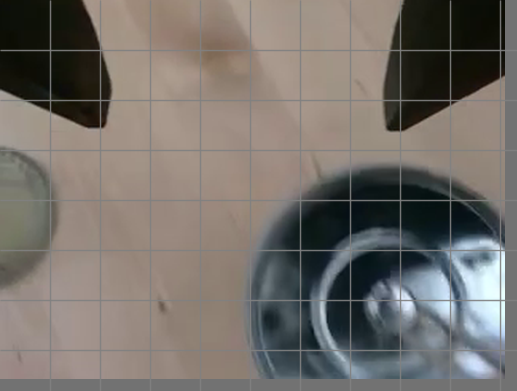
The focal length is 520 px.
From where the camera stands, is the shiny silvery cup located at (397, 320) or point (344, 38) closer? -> the shiny silvery cup located at (397, 320)
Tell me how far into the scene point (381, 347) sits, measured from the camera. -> Depth: 13.0 centimeters.
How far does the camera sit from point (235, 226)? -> It's roughly 23.6 centimeters from the lens.
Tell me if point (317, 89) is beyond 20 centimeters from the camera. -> yep
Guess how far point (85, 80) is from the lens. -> About 9.9 centimeters.
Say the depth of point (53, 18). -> It's 8.9 centimeters away.
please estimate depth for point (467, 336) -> It's 12.6 centimeters away.
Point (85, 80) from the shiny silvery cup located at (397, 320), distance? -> approx 9.3 centimeters
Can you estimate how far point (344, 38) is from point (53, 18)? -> Estimated: 18.0 centimeters.
